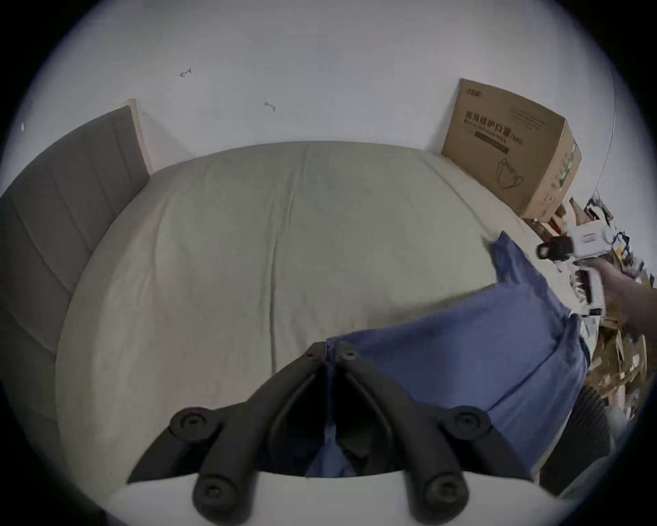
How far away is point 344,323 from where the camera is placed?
227 mm

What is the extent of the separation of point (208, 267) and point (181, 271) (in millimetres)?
54

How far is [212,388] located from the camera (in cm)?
16.0

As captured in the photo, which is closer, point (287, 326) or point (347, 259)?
point (287, 326)

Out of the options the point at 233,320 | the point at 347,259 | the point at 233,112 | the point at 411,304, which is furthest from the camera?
the point at 233,112

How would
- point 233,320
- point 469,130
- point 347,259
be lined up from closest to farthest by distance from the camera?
point 233,320, point 347,259, point 469,130

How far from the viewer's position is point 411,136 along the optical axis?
80.7 cm

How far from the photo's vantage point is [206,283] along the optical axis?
247 millimetres

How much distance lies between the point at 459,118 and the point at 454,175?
428 millimetres

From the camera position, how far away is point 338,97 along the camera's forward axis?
613 millimetres

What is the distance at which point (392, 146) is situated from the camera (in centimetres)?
78.7

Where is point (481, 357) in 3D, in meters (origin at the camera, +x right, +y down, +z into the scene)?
(0.212, 0.129, 0.196)

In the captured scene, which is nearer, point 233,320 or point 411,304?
point 233,320

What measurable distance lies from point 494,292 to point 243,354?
39.7 centimetres

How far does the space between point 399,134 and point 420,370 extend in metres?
1.009

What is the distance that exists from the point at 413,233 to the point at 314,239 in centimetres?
19.2

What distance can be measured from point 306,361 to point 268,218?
0.310 meters

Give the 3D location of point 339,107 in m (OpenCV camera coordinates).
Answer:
(0.044, -0.661, 0.646)

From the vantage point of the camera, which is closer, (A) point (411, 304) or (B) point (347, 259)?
(A) point (411, 304)

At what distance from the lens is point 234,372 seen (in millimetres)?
177

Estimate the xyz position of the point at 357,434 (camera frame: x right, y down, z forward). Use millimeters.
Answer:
(13, 79, 67)

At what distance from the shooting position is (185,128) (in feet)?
1.723

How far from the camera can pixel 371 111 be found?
0.681 meters
